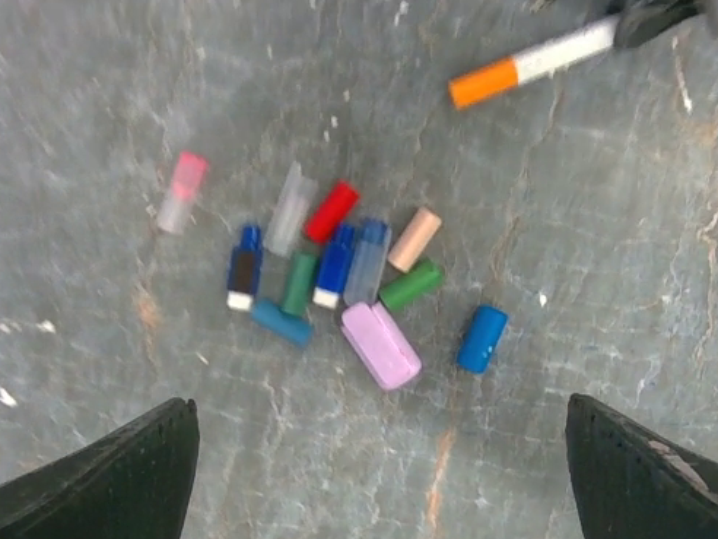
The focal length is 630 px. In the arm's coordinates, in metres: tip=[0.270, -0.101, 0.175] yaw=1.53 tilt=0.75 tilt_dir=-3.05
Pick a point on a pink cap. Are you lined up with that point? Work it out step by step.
Pink cap: pixel (371, 330)
Spot straight below the gripper: (421, 321)
Gap right in the picture ≈ -0.023 m
Gap up in the picture ≈ -0.003 m
Picture right, in the arm's axes = (cos(yaw), sin(yaw)) = (cos(1.53), sin(1.53)) = (0.041, 0.999)
Picture up, in the arm's axes = (-sin(yaw), cos(yaw)) = (-0.999, 0.041)
Move = gap right × picture right + gap up × picture up = -0.023 × (0.041, 0.999) + (-0.003) × (-0.999, 0.041) = (0.002, -0.023) m
New position = tip + move = (0.270, -0.101) + (0.002, -0.023) = (0.272, -0.124) m
Length of the move = √(0.002² + (-0.023)²) = 0.023 m
Lined up (within 0.02 m)? 0.023 ≥ 0.02, so no
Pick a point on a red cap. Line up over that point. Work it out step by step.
Red cap: pixel (340, 199)
Spot straight below the gripper: (421, 321)
Gap right in the picture ≈ -0.037 m
Gap up in the picture ≈ 0.060 m
Picture right, in the arm's axes = (cos(yaw), sin(yaw)) = (cos(1.53), sin(1.53)) = (0.041, 0.999)
Picture up, in the arm's axes = (-sin(yaw), cos(yaw)) = (-0.999, 0.041)
Move = gap right × picture right + gap up × picture up = -0.037 × (0.041, 0.999) + 0.060 × (-0.999, 0.041) = (-0.061, -0.035) m
New position = tip + move = (0.270, -0.101) + (-0.061, -0.035) = (0.209, -0.136) m
Length of the move = √((-0.061)² + (-0.035)²) = 0.070 m
Lined up already (within 0.02 m)? 0.070 ≥ 0.02, so no
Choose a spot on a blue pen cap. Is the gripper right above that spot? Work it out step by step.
Blue pen cap: pixel (483, 336)
Spot straight below the gripper: (421, 321)
Gap right in the picture ≈ 0.030 m
Gap up in the picture ≈ -0.005 m
Picture right, in the arm's axes = (cos(yaw), sin(yaw)) = (cos(1.53), sin(1.53)) = (0.041, 0.999)
Picture up, in the arm's axes = (-sin(yaw), cos(yaw)) = (-0.999, 0.041)
Move = gap right × picture right + gap up × picture up = 0.030 × (0.041, 0.999) + (-0.005) × (-0.999, 0.041) = (0.006, 0.030) m
New position = tip + move = (0.270, -0.101) + (0.006, 0.030) = (0.276, -0.071) m
Length of the move = √(0.006² + 0.030²) = 0.031 m
Lined up (within 0.02 m)? 0.031 ≥ 0.02, so no
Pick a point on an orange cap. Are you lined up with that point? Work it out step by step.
Orange cap: pixel (495, 78)
Spot straight below the gripper: (421, 321)
Gap right in the picture ≈ 0.033 m
Gap up in the picture ≈ 0.111 m
Picture right, in the arm's axes = (cos(yaw), sin(yaw)) = (cos(1.53), sin(1.53)) = (0.041, 0.999)
Picture up, in the arm's axes = (-sin(yaw), cos(yaw)) = (-0.999, 0.041)
Move = gap right × picture right + gap up × picture up = 0.033 × (0.041, 0.999) + 0.111 × (-0.999, 0.041) = (-0.110, 0.038) m
New position = tip + move = (0.270, -0.101) + (-0.110, 0.038) = (0.160, -0.063) m
Length of the move = √((-0.110)² + 0.038²) = 0.116 m
Lined up (within 0.02 m)? 0.116 ≥ 0.02, so no
